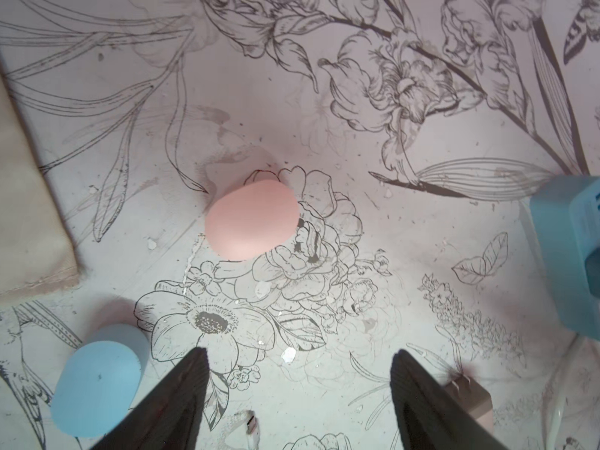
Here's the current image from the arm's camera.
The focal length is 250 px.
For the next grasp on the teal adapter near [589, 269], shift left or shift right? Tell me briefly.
For the teal adapter near [589, 269], it's right.
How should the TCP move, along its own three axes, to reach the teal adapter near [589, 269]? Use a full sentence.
Shift 0.256 m to the right, 0.049 m down and 0.119 m forward.
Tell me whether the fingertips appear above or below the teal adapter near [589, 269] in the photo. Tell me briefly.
In the photo, the fingertips are below the teal adapter near [589, 269].
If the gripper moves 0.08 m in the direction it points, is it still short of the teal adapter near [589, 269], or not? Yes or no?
Yes.
